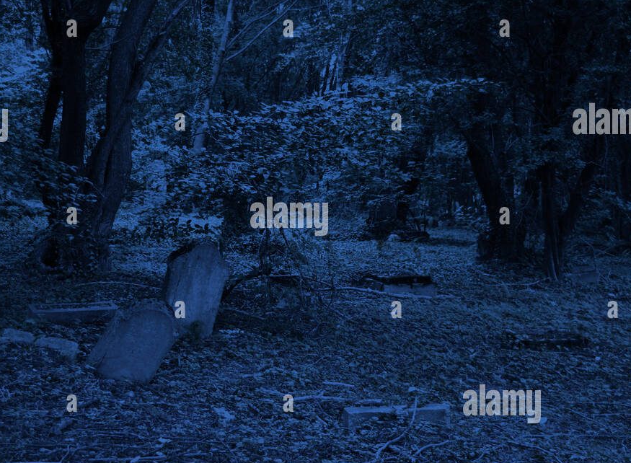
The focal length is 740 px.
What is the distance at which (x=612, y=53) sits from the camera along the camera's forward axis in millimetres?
12965

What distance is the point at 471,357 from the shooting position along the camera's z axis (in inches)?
333

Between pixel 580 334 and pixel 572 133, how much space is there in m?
4.66

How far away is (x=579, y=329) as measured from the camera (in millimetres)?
10136

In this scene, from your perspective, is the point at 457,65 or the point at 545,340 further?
the point at 457,65

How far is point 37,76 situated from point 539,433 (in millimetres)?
12778

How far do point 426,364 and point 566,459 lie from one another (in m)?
2.62

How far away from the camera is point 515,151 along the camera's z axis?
13565mm

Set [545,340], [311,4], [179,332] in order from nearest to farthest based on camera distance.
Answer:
[179,332] < [545,340] < [311,4]

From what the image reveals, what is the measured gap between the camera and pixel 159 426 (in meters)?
5.53

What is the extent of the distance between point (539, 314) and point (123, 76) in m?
7.20

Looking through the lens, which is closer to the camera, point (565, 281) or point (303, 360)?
point (303, 360)

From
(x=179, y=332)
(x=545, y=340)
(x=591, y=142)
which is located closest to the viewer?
(x=179, y=332)

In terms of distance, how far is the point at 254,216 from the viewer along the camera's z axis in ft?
30.9

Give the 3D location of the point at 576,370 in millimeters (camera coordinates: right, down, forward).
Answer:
(2904, 1548, 8260)

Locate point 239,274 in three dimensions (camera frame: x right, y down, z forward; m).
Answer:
(-1.07, 0.61, 10.36)

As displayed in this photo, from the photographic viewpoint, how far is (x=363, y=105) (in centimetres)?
1173

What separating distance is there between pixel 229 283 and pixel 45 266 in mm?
3157

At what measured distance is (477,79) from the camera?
12821mm

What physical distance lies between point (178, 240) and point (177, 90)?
1448 centimetres

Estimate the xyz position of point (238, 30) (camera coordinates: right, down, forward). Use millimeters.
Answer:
(-2758, -7148, 26301)

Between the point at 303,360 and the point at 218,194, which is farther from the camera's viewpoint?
the point at 218,194

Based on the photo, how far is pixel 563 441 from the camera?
19.5ft
